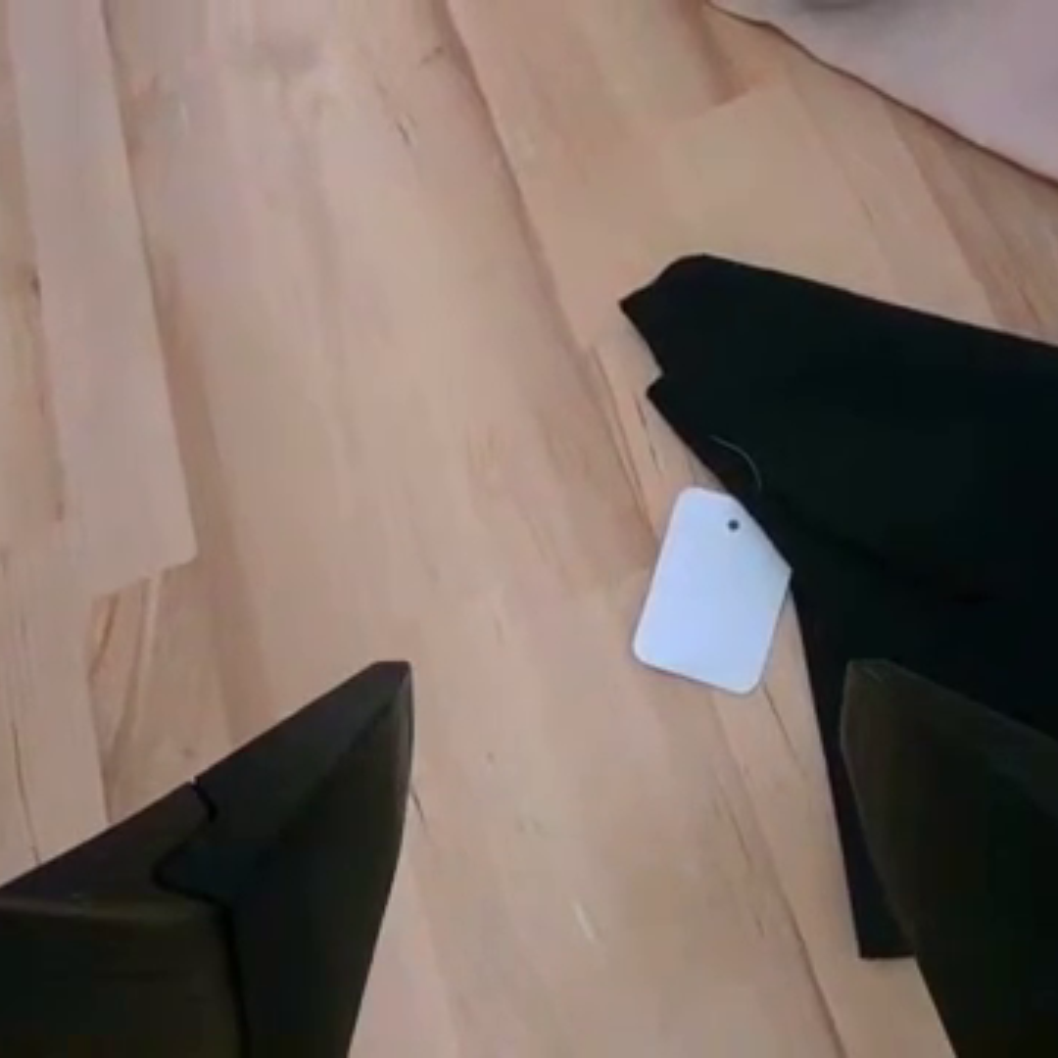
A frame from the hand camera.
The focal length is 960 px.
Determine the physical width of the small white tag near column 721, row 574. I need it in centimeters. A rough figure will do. ~4 centimeters.
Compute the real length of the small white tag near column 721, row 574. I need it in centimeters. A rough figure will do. ~5 centimeters.
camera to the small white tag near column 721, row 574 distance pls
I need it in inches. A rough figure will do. ~10 inches.
